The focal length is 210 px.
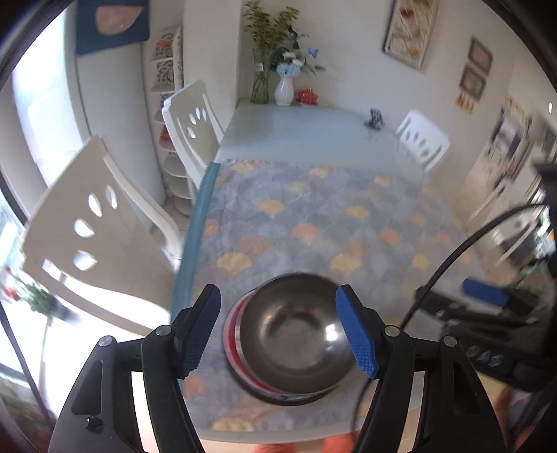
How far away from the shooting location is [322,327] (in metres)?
0.198

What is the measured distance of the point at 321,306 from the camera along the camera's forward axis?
0.199 m

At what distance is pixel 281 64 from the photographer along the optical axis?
0.734 m

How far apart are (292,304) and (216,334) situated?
0.138m

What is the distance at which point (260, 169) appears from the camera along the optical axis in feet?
1.656

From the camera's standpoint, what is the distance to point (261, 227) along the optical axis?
1.287 ft

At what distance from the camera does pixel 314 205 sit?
0.448 metres

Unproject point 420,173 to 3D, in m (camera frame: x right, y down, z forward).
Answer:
(0.557, -0.225, 0.667)

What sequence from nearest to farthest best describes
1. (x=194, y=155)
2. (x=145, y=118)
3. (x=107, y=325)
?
(x=107, y=325)
(x=194, y=155)
(x=145, y=118)

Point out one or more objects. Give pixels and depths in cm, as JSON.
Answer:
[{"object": "tabletop", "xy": [313, 125], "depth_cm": 76.6}, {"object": "steel bowl", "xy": [296, 338], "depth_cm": 19.0}]

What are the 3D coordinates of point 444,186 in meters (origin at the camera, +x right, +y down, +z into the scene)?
(1.438, -0.386, 1.385)

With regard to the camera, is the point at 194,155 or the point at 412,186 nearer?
the point at 412,186

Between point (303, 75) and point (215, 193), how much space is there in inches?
33.21

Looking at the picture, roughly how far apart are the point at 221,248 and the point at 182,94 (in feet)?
1.674

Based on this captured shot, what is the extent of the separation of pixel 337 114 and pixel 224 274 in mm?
957

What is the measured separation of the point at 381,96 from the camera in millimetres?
896

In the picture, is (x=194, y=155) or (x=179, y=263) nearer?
(x=179, y=263)

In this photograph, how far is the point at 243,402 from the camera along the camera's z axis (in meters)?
0.211
